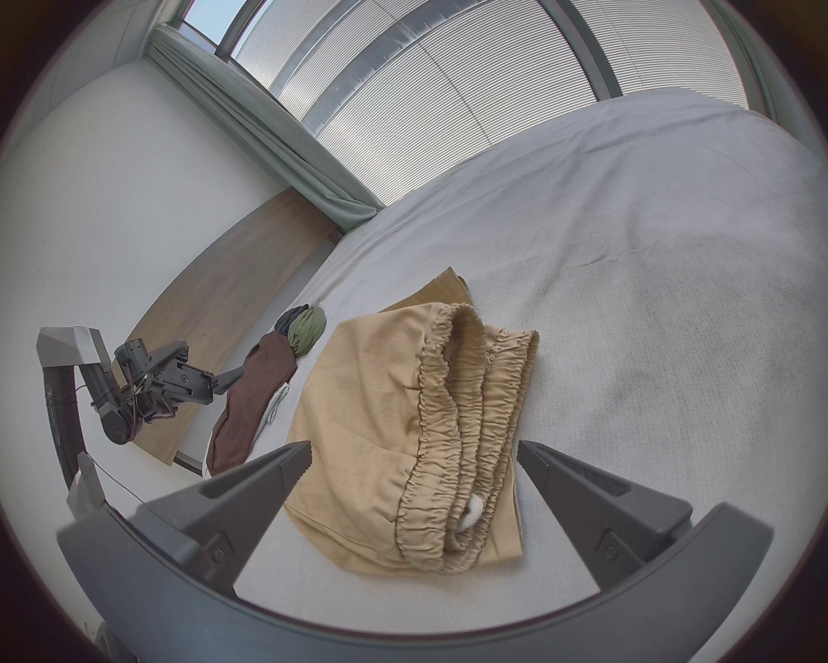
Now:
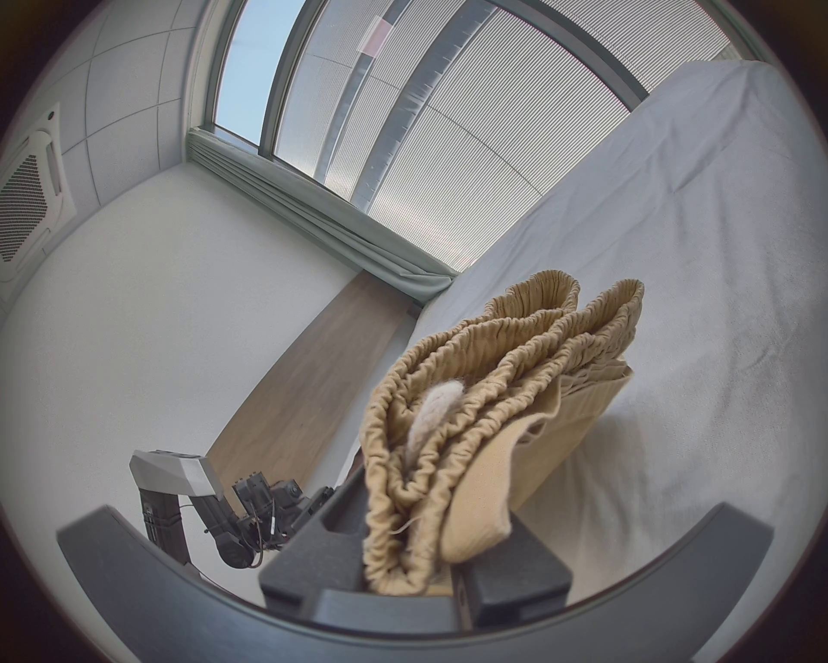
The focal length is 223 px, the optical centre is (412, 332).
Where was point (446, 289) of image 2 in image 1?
[368, 220]
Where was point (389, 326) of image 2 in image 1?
[305, 247]
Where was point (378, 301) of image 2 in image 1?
[300, 221]
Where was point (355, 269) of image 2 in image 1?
[282, 185]
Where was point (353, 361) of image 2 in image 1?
[263, 276]
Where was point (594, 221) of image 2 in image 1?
[503, 169]
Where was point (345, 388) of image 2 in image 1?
[251, 302]
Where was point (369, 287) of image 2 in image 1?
[294, 205]
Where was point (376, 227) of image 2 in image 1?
[313, 145]
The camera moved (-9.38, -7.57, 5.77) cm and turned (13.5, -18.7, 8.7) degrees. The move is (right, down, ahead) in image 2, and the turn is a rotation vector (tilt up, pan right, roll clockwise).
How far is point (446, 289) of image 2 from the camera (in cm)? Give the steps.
Match in image 1: (368, 220)
Lens distortion: too large to triangulate
Depth ~ 125.0 cm
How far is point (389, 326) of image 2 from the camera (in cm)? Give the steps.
Match in image 1: (305, 247)
Lens distortion: too large to triangulate
Depth ~ 128.6 cm
